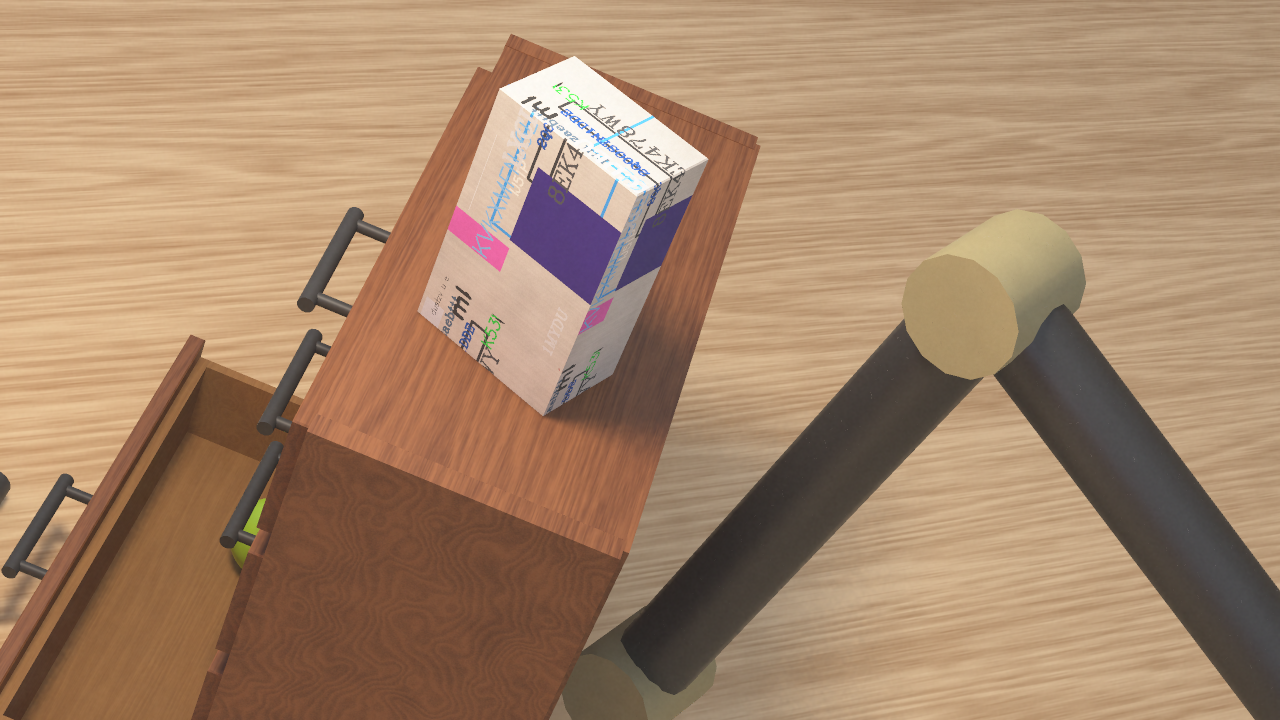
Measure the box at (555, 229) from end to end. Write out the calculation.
Physical size ≈ 17.6 cm
Edges: (492, 373), (618, 91)
Size in the image = sqrt((618 - 492)^2 + (373 - 91)^2) = 309 px
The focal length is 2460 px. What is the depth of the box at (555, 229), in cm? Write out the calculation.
Distance = focal length * physical size / size in the image = 2460 * 17.6 / 309 = 140.1 cm
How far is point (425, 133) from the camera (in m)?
2.292
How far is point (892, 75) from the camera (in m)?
2.652
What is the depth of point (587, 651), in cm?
162.5
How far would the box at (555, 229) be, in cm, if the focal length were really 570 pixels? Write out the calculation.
Distance = focal length * physical size / size in the image = 570 * 17.6 / 309 = 32.5 cm
